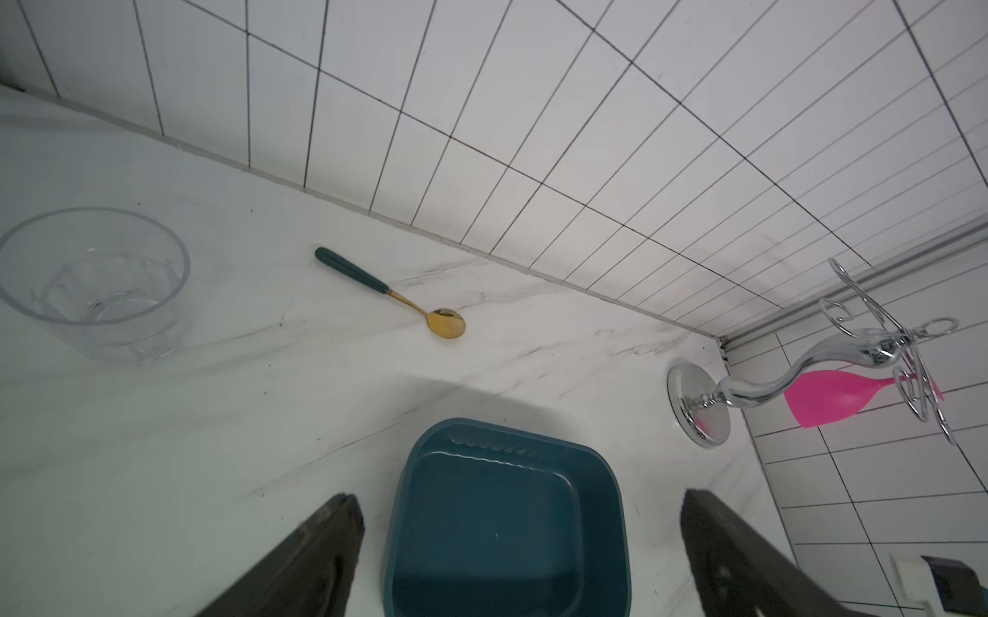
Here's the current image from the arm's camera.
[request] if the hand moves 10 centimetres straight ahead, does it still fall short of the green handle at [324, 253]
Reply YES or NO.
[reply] YES
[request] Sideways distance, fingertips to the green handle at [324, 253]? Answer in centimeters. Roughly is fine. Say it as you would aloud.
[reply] twenty-one centimetres left
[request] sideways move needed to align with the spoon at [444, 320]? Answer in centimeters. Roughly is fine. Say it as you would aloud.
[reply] eight centimetres left
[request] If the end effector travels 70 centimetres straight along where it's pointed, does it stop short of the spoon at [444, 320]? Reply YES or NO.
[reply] NO
